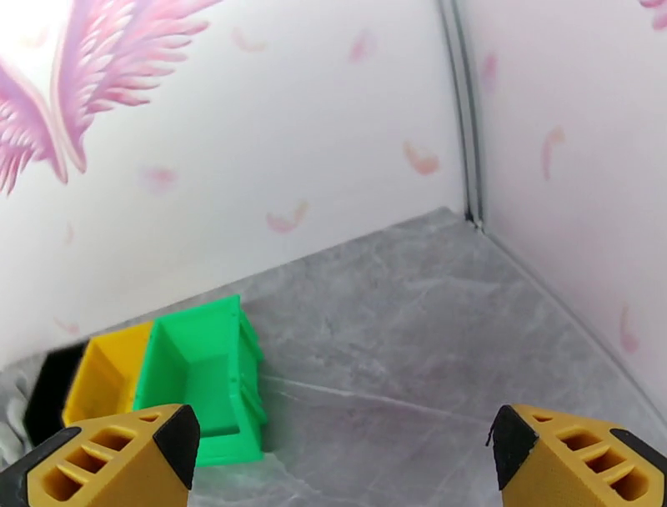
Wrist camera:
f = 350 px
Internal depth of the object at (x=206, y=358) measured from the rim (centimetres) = 8
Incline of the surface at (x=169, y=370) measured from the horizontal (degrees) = 89
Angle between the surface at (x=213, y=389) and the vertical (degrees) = 89
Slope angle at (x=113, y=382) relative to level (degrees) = 87
